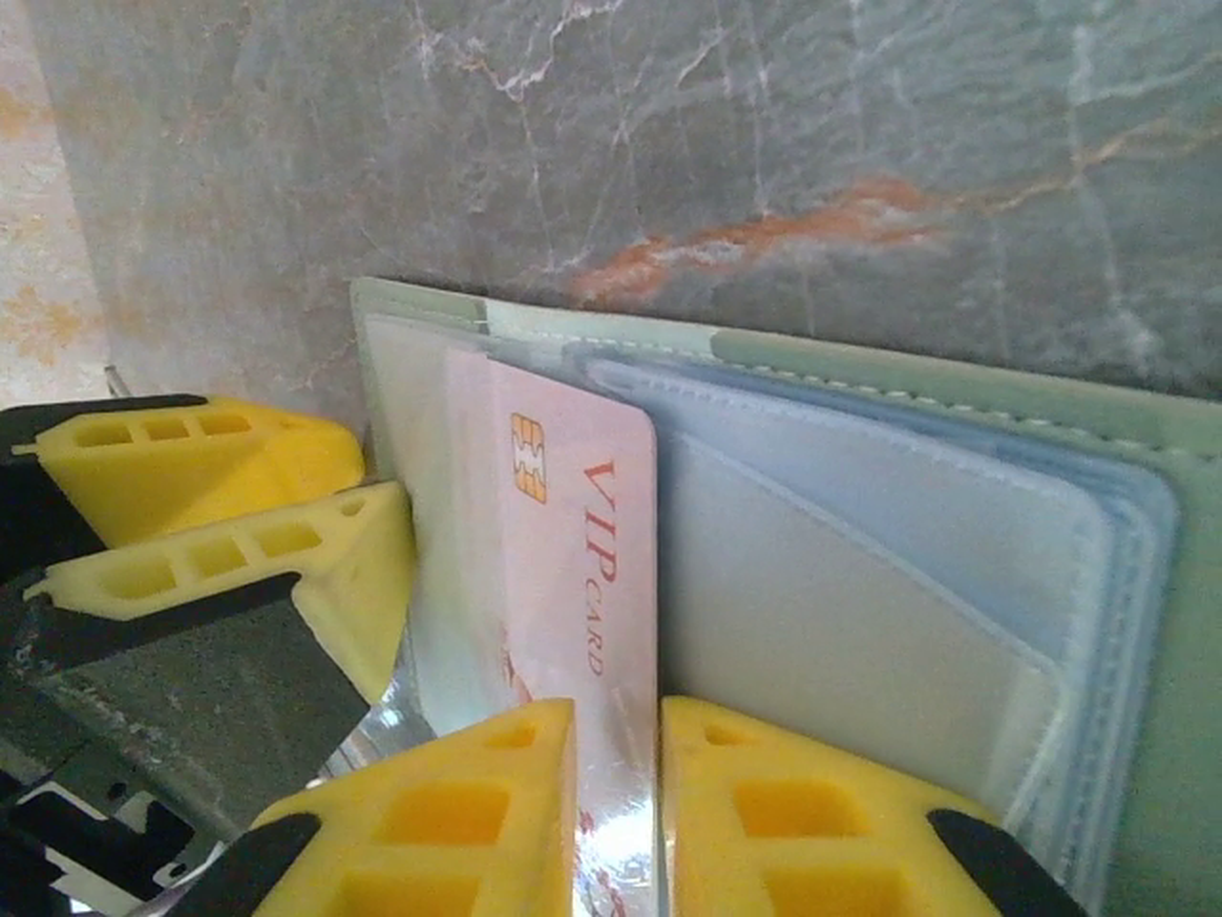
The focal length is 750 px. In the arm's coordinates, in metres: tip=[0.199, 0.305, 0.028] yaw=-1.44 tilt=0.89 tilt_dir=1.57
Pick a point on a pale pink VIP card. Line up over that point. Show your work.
Pale pink VIP card: pixel (575, 449)
Spot straight below the gripper: (655, 714)
Error right in the image ≈ -0.018 m
Error up in the image ≈ 0.031 m
Image right, in the arm's axes = (cos(yaw), sin(yaw)) = (cos(-1.44), sin(-1.44)) = (0.130, -0.991)
Image up, in the arm's axes = (-sin(yaw), cos(yaw)) = (0.991, 0.130)
Move = error right × image right + error up × image up = -0.018 × (0.130, -0.991) + 0.031 × (0.991, 0.130) = (0.028, 0.022) m
Target = tip + move = (0.199, 0.305) + (0.028, 0.022) = (0.227, 0.327) m
Length of the move = √(0.028² + 0.022²) = 0.036 m
Lined up before moving (within 0.02 m)? 0.036 ≥ 0.02, so no
